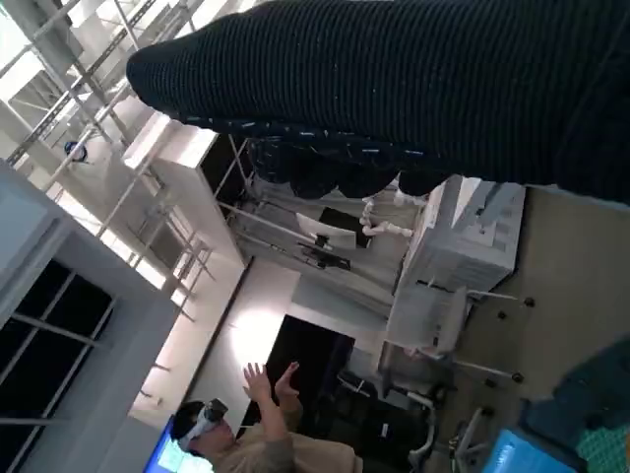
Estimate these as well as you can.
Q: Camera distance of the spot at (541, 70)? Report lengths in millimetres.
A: 61 millimetres
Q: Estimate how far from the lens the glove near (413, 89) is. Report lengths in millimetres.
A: 70 millimetres
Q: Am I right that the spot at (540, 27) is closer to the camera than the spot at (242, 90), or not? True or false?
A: True
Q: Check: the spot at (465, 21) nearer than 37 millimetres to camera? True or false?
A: False
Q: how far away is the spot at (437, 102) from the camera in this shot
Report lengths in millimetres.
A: 69 millimetres
